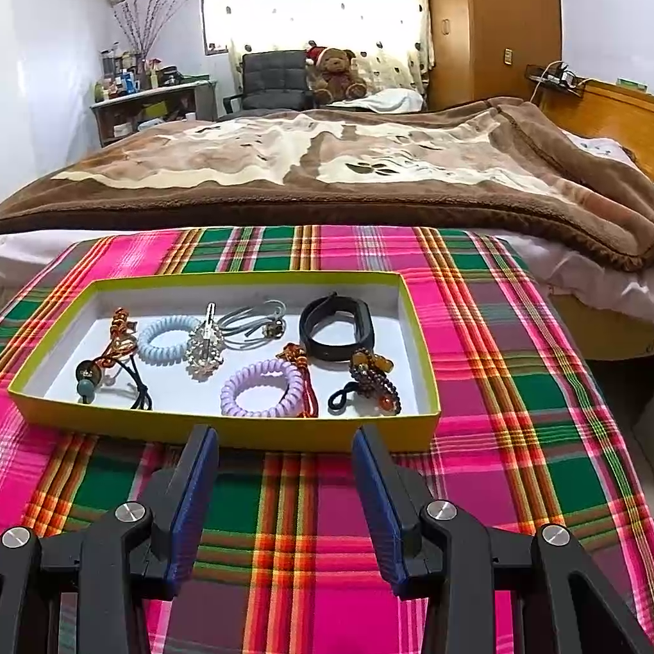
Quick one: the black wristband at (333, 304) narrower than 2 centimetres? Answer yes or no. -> no
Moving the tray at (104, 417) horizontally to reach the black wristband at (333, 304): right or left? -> right
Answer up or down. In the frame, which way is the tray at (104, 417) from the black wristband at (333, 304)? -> down
